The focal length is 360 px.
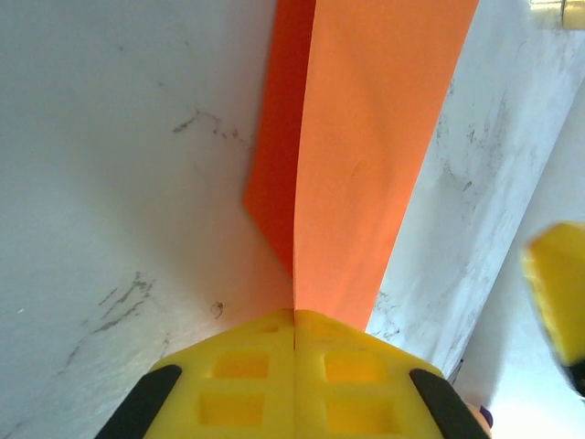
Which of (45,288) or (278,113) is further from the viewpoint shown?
(278,113)

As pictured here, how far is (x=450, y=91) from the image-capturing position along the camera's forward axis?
156mm

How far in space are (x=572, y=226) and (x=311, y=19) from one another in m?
0.122

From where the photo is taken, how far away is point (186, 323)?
3.33 inches

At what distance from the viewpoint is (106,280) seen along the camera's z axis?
65mm

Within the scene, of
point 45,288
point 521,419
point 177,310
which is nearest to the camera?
point 45,288

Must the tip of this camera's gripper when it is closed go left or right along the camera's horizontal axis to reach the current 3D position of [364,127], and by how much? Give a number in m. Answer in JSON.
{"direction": "right", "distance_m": 0.021}

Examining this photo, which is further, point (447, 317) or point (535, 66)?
point (447, 317)

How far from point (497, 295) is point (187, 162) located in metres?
0.707

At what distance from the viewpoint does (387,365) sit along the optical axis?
64 millimetres

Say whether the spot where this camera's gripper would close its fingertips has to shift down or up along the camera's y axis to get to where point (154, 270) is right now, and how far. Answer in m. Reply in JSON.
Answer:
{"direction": "up", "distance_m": 0.019}

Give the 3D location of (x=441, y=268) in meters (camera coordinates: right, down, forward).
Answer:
(0.111, 0.037, 0.263)

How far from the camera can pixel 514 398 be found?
0.639 m

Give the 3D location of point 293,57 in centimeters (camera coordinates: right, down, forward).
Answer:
(0.1, -3.6, 7.9)

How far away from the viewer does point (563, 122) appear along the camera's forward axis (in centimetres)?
52.4

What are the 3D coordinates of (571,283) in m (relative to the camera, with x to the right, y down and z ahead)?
(0.106, 0.025, 0.134)

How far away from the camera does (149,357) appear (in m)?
0.080

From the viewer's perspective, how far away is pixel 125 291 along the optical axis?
0.069 m

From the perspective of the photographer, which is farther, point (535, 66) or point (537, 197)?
point (537, 197)

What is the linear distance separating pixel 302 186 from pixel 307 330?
0.128 feet

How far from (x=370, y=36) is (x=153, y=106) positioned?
6.5cm

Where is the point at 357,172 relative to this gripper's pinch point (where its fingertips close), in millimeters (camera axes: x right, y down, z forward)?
(21, -44, 21)

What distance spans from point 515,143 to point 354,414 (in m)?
0.328

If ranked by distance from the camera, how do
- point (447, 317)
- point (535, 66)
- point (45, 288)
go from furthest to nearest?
point (447, 317) > point (535, 66) > point (45, 288)

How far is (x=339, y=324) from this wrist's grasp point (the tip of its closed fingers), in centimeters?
1.9

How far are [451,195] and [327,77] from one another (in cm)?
15.3

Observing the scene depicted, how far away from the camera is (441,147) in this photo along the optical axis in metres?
0.172
